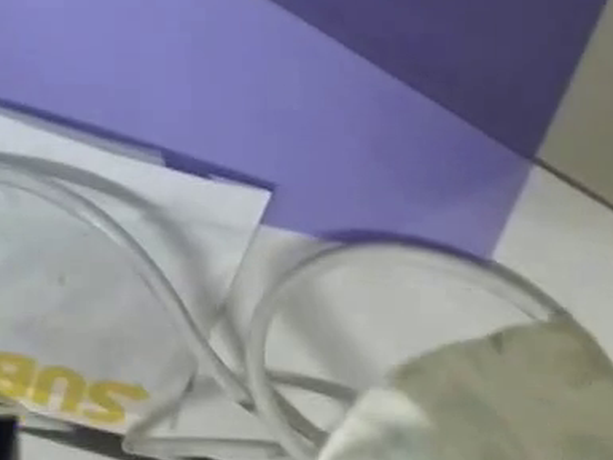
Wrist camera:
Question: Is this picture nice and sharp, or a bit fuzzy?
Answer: A bit fuzzy and soft

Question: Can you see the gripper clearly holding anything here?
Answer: No, nothing clearly held

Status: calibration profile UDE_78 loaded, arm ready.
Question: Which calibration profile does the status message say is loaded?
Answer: The loaded calibration profile is UDE_78.

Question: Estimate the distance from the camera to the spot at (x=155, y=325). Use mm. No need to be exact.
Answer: Depth: 528 mm.

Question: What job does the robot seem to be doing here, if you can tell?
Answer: Unclear, possibly tidying a table

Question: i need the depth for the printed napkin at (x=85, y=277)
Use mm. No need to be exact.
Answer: I'd say 513 mm.

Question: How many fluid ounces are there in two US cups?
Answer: There are 16 US fluid ounces in two US cups.

